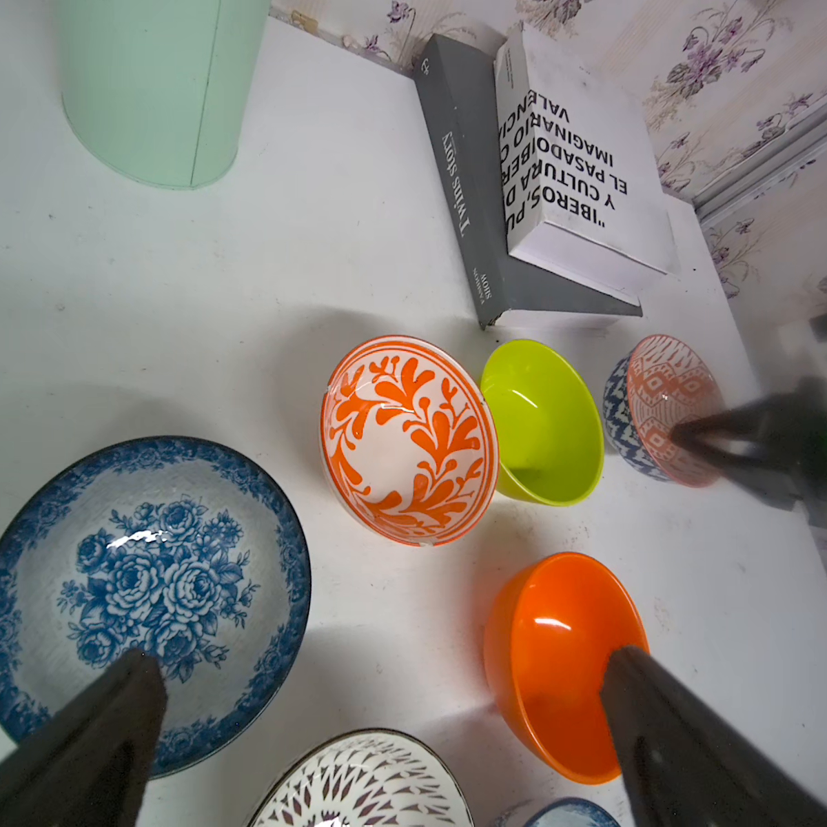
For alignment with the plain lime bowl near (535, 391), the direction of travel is right.
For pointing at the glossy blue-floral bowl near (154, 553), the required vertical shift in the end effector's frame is down.
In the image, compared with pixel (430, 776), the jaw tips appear higher.
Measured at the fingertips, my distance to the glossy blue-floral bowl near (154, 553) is 17 cm.
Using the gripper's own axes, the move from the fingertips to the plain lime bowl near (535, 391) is 12 cm to the right, 7 cm down and 27 cm forward.
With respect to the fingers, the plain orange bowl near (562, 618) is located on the right.
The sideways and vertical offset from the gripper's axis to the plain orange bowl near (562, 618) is 12 cm to the right and 17 cm down.
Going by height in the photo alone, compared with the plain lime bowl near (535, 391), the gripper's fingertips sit lower.
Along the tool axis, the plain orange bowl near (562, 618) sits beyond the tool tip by 16 cm.
